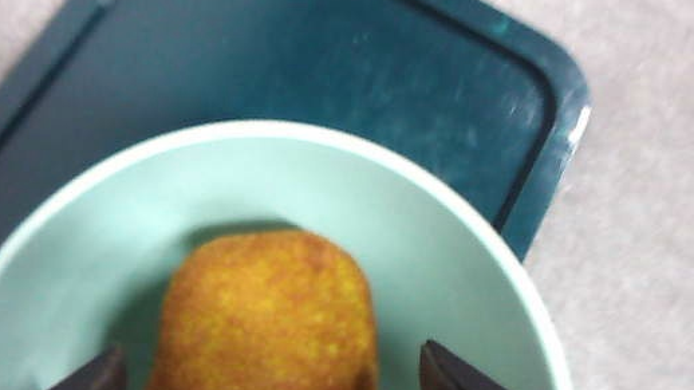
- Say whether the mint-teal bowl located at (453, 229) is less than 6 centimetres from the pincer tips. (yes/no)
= Yes
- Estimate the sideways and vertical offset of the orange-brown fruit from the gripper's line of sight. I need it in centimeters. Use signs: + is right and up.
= [-0.4, -0.6]
